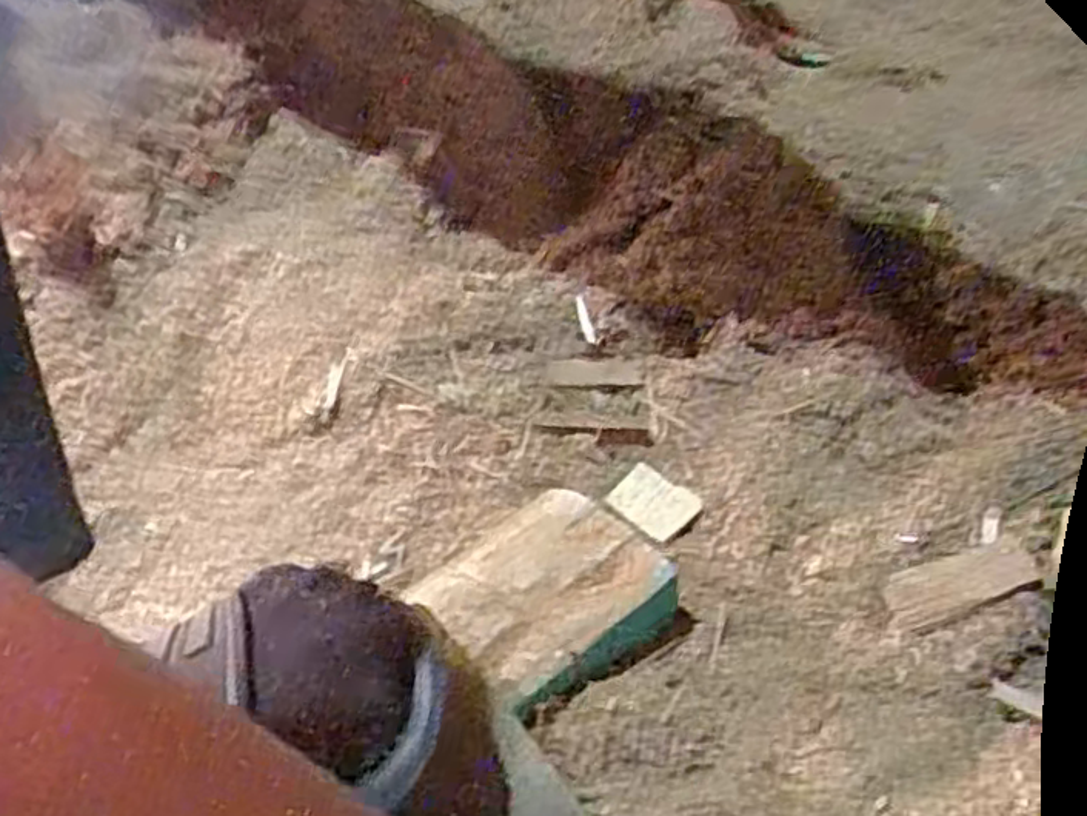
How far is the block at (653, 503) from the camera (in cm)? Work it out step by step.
Opposite edges: (622, 477), (688, 527)
Actual size ≈ 4.2 cm
Size in pixels = √((688 − 622)² + (527 − 477)²) = 83 px
Focal length ≈ 1040 px
Depth = focal length × actual size ÷ size in pixels = 1040 × 4.2 ÷ 83 = 52.6 cm
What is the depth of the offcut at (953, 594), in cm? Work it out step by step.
Opposite edges: (886, 610), (1036, 560)
Actual size ≈ 7.2 cm
Size in pixels = √((1036 − 886)² + (610 − 560)²) = 158 px
Depth = focal length × actual size ÷ size in pixels = 1040 × 7.2 ÷ 158 = 47.4 cm
